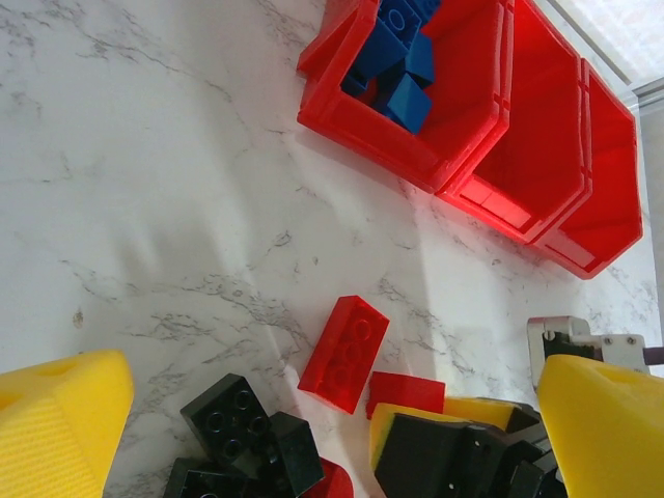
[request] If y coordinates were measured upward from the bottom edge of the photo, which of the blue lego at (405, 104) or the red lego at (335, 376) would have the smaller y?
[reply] The red lego.
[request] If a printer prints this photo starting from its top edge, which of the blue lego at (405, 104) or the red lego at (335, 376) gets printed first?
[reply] The blue lego.
